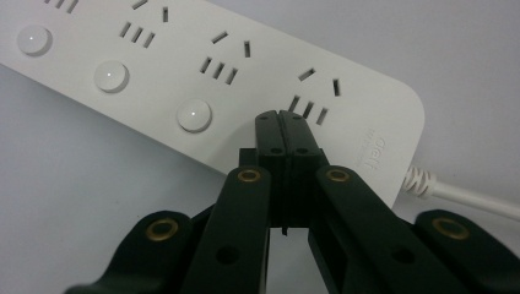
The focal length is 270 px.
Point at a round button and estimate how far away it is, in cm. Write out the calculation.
Position in the image: (194, 112)
Opposite edges: (177, 115), (211, 115)
Apparent span = 211 - 177 = 34 px
True span ~ 1.4 cm
Distance = focal length * true span / apparent span = 270 * 1.4 / 34 = 11.1 cm
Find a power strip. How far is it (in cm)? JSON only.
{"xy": [172, 64], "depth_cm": 11.7}
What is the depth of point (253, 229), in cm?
5.7
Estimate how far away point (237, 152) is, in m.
0.109
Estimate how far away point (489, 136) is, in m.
0.136
